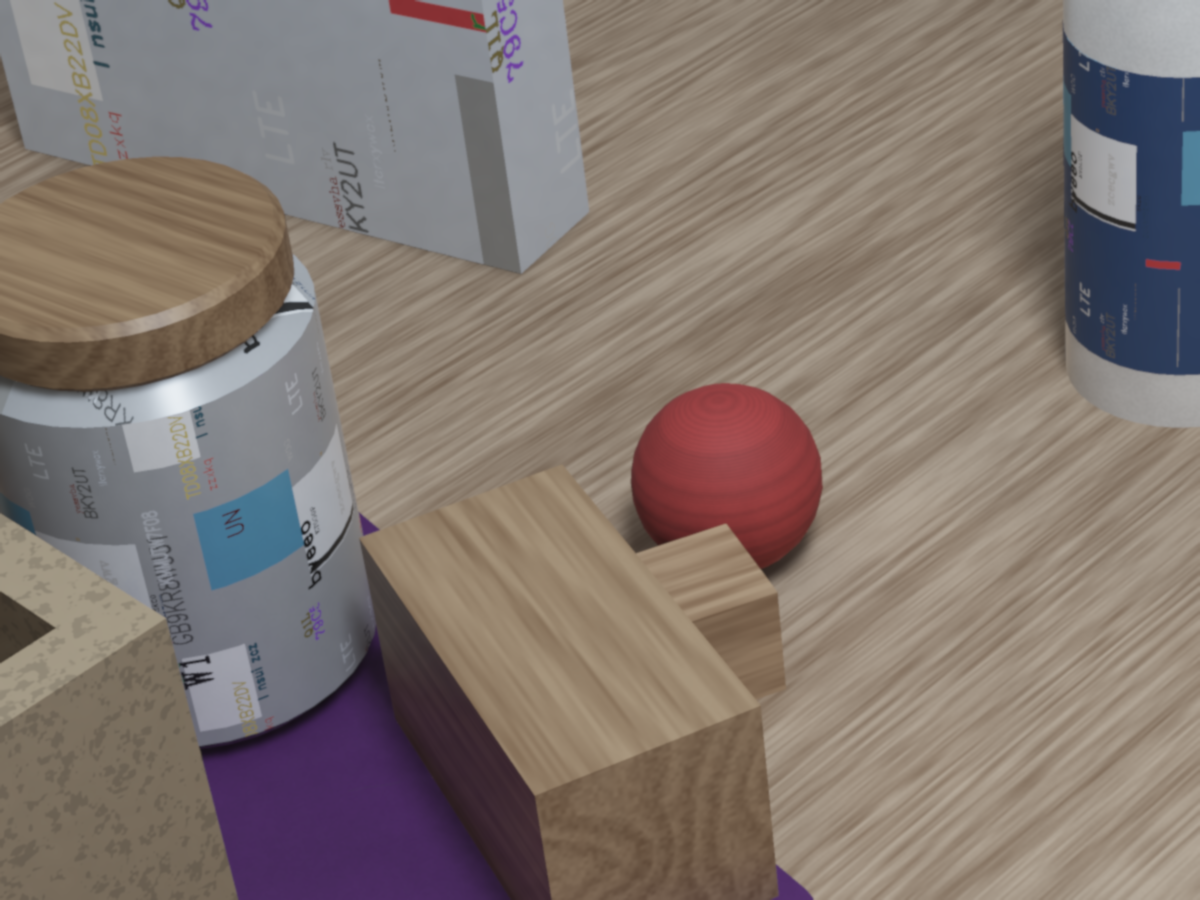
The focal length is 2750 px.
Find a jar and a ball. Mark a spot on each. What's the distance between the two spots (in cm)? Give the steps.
Jar: pixel (185, 427), depth: about 53.7 cm
Ball: pixel (728, 470), depth: about 59.2 cm
Offset across the image: about 10.9 cm
Depth offset = 59.2 - 53.7 = 5.5 cm
Distance = sqrt(offset across the image^2 + depth offset^2) = sqrt(10.9^2 + 5.5^2) = 12.2 cm
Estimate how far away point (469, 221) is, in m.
0.73
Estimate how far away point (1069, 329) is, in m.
0.66
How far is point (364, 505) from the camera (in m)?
0.66
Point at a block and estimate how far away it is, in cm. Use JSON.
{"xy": [570, 702], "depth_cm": 51.4}
